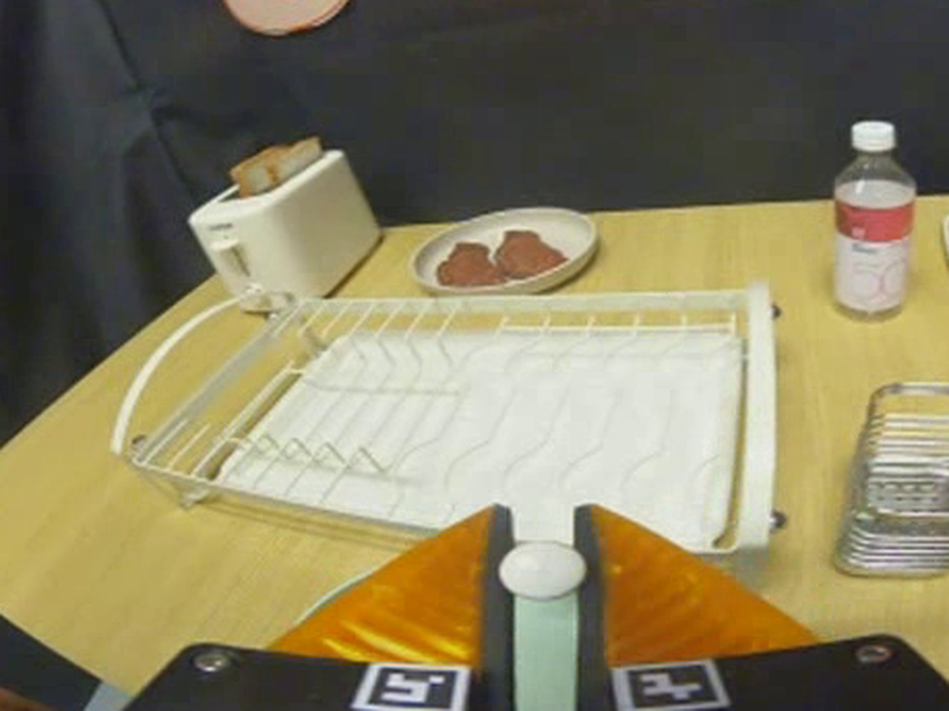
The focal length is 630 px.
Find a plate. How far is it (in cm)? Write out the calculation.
Location: (563, 228)
Edge pixels: (413, 260), (597, 244)
Size in pixels = sqrt((597 - 413)**2 + (260 - 244)**2) = 185 px
Physical size ~ 19.6 cm
Distance from the camera = focal length * physical size / size in pixels = 630 * 19.6 / 185 = 66.7 cm
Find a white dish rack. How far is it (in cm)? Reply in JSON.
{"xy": [398, 414], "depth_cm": 47.7}
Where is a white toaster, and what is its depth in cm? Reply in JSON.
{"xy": [288, 238], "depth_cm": 63.4}
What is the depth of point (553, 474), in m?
0.391
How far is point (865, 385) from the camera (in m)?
0.379
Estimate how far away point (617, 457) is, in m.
0.389
